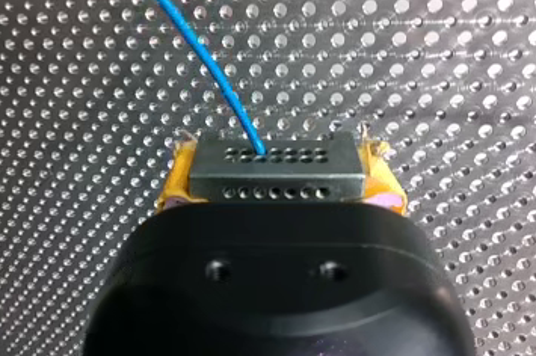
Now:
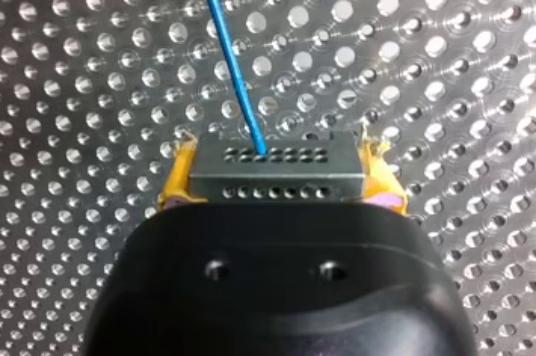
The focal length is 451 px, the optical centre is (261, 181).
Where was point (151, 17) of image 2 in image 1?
[196, 110]
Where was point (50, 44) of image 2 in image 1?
[131, 115]
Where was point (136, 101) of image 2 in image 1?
hidden
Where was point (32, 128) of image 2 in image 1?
[111, 162]
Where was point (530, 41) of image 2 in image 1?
[417, 158]
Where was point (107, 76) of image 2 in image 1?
[164, 139]
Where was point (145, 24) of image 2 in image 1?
[192, 113]
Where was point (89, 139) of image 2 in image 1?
[147, 174]
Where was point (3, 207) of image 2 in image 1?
[84, 207]
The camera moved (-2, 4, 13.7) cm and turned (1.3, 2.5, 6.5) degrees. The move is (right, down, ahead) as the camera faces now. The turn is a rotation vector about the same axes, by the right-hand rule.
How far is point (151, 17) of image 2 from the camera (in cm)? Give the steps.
Match in image 1: (196, 110)
Lens distortion: small
Without the rotation = (196, 110) rotated by (-1.3, -2.5, -6.5) degrees = (169, 129)
Shift in y = 129 − 17 = 112 px
Pixels from centre = 129 − 181 = -52 px
Depth = (focal length × move down − pixels from centre × move ahead) / shift = (451 × 4 − (-52) × 13.7) / 112 = (1804 − (-712.4)) / 112 = 2516.4 / 112 = 22.5 cm
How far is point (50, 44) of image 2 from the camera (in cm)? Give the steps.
Match in image 1: (131, 115)
Lens distortion: small
Without the rotation = (131, 115) rotated by (-1.3, -2.5, -6.5) degrees = (104, 141)
Shift in y = 141 − 44 = 97 px
Pixels from centre = 141 − 181 = -40 px
Depth = (focal length × move down − pixels from centre × move ahead) / shift = (451 × 4 − (-40) × 13.7) / 97 = (1804 − (-548)) / 97 = 2352 / 97 = 24.2 cm
